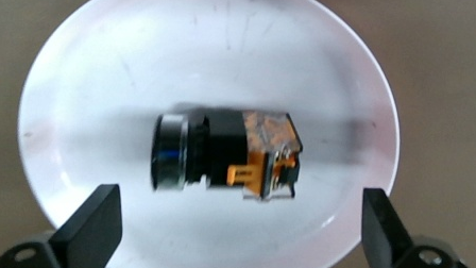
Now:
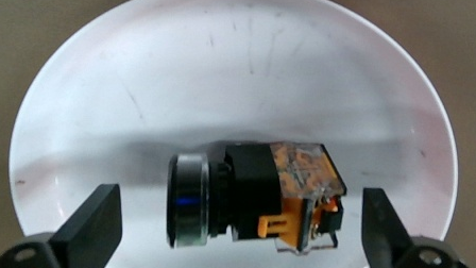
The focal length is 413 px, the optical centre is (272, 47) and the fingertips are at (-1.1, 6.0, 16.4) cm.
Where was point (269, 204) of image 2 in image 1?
[237, 156]
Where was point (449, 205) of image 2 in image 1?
[392, 168]
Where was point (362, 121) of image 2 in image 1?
[323, 97]
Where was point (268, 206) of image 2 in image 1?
[236, 158]
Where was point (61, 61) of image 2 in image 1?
[65, 33]
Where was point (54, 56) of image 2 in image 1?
[61, 27]
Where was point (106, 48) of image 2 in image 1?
[105, 23]
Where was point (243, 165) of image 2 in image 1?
[218, 125]
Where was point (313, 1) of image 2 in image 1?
out of view
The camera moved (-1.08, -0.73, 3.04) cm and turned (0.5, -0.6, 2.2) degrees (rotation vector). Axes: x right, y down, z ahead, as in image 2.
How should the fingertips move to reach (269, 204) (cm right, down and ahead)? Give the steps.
Match in image 1: (237, 156)
Lens distortion: small
Corrected for the turn = (237, 156) rotated by (-0.5, 0.6, -2.2) degrees = (246, 161)
Parallax in y = 161 - 204 = -43 px
Pixels from centre = 161 - 47 = 114 px
Depth = (focal length * move down - pixels from centre * move ahead) / parallax = (413 * (-0.73) - 114 * 3.04) / (-43) = (-301.49 - 346.56) / (-43) = -648.05 / (-43) = 15.1 cm
Right of the camera = (x - centre x) * depth / focal length = (269 - 272) * 15.1 / 413 = -0.1 cm
Down from the camera = (y - centre y) * depth / focal length = (204 - 47) * 15.1 / 413 = 5.7 cm
Offset = (right, down, depth) - fingertips = (-0.1, 5.7, 15.1) - (-1.1, 6.0, 16.4) = (1.0, -0.3, -1.3) cm
Between the fingers? yes
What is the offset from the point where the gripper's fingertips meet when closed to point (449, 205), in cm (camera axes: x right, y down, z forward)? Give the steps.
Match in image 1: (392, 168)
Lens distortion: small
Corrected for the turn = (392, 168) rotated by (-0.5, 0.6, -2.2) degrees = (402, 168)
Parallax in x = 402 - 449 = -47 px
Pixels from centre = 402 - 272 = 130 px
Depth = (focal length * move right - pixels from centre * move ahead) / parallax = (413 * (-1.08) - 130 * 3.04) / (-47) = (-446.04 - 395.2) / (-47) = -841.24 / (-47) = 17.9 cm
Right of the camera = (x - centre x) * depth / focal length = (449 - 272) * 17.9 / 413 = 7.7 cm
Down from the camera = (y - centre y) * depth / focal length = (205 - 47) * 17.9 / 413 = 6.8 cm
Offset = (right, down, depth) - fingertips = (7.7, 6.8, 17.9) - (-1.1, 6.0, 16.4) = (8.8, 0.8, 1.5) cm
Between the fingers? no
